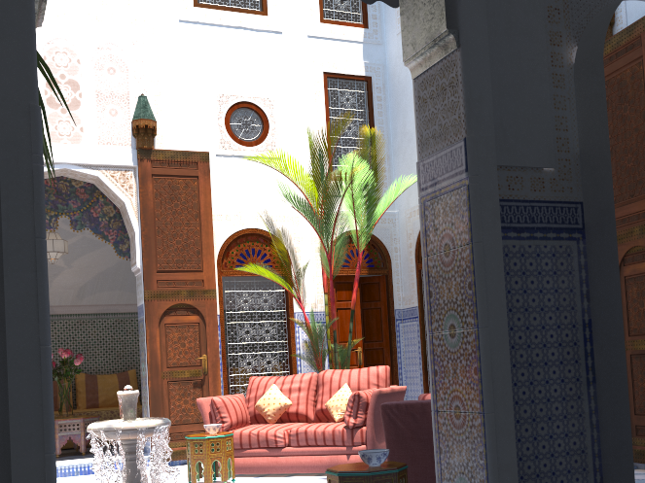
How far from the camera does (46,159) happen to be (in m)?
2.55

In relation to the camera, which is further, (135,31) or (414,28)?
(135,31)

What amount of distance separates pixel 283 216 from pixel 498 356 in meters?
5.21

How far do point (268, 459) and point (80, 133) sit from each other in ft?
9.84

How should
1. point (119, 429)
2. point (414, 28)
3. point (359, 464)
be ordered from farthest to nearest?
point (119, 429) > point (359, 464) > point (414, 28)

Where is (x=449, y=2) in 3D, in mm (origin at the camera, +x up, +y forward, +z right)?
(661, 2425, 356)

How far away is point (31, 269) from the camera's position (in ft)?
6.08

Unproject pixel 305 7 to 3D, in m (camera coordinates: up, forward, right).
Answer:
(2.05, 7.77, -0.14)

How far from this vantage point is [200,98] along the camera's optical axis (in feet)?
23.9

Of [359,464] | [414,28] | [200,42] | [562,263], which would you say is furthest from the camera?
[200,42]

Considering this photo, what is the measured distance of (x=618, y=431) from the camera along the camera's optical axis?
260 cm

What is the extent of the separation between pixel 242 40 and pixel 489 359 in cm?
575

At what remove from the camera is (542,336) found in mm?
2651

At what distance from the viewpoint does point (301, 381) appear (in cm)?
609

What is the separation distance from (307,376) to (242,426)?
0.58 meters

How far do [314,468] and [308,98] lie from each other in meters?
3.48

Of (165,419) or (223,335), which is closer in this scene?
(165,419)

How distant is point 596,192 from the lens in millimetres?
2729

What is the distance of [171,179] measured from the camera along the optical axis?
7.01 m

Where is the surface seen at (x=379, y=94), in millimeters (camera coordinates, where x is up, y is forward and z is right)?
(1327, 7911, 529)

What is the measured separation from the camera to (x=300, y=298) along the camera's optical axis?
21.7ft

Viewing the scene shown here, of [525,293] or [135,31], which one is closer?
[525,293]

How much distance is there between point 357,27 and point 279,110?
3.71 ft
